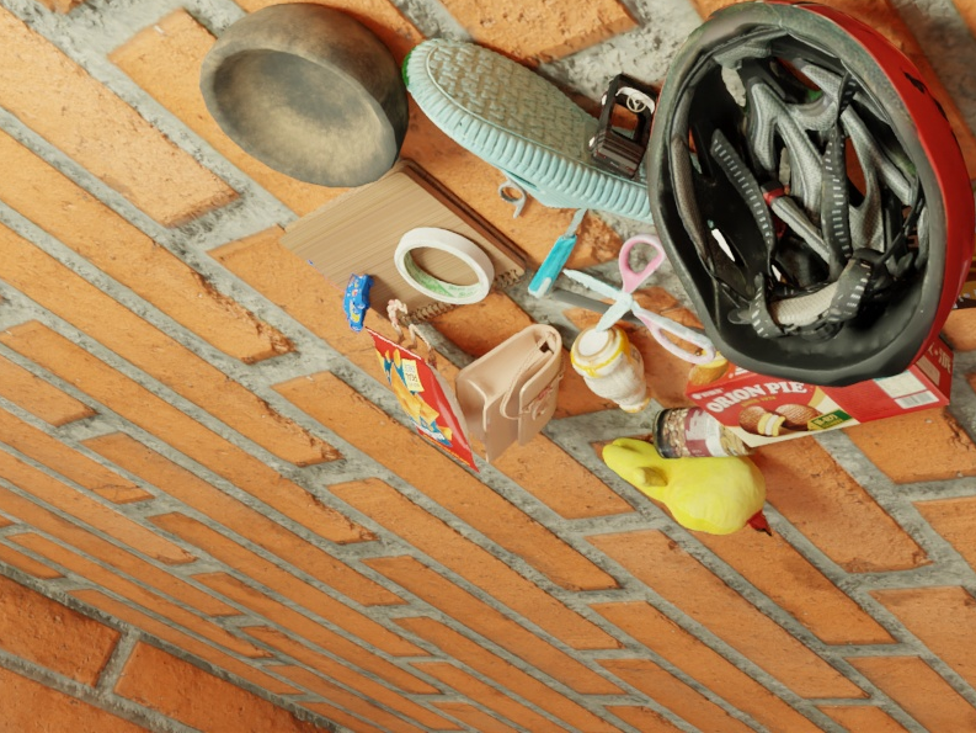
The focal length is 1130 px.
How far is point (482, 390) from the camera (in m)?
1.141
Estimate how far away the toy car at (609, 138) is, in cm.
84.0
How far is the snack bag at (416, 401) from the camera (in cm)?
115.4
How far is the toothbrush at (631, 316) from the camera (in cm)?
111.7
